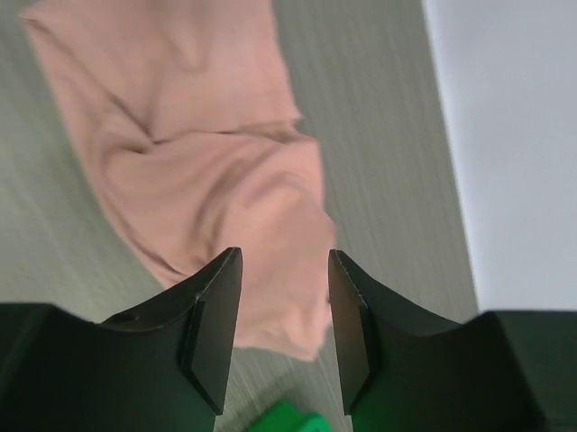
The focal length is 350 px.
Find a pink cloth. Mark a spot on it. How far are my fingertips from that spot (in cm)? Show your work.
Where the fingertips would meet: pixel (283, 258), depth ≈ 14.9 cm
Pink cloth: pixel (171, 89), depth ≈ 28.8 cm
Forward = object depth − fingertip depth = 28.8 − 14.9 = 13.9 cm
Right of the fingertips ≈ -9.4 cm
Down from the fingertips ≈ -12.2 cm
Straight-line distance = √(forward² + right² + down²) = √(13.9² + (-9.4)² + (-12.2)²) = 20.7 cm
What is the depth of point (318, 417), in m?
0.358
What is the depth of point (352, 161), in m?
0.420
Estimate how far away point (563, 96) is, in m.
0.408
